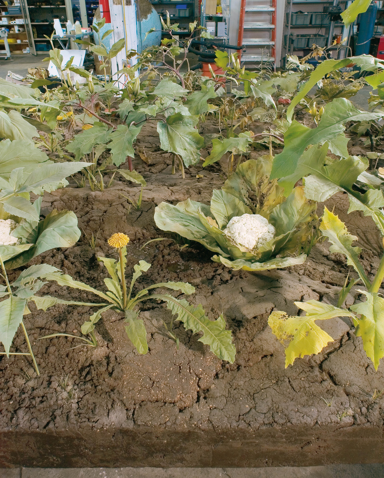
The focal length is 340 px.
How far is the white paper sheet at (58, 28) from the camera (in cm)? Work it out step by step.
Opposite edges: (55, 18), (61, 37)
Physical span ~ 25.8 cm
Span in the image = sqrt((61 - 55)**2 + (37 - 18)**2) = 20 px
Depth = focal length * physical span / span in the image = 340 * 25.8 / 20 = 438.6 cm
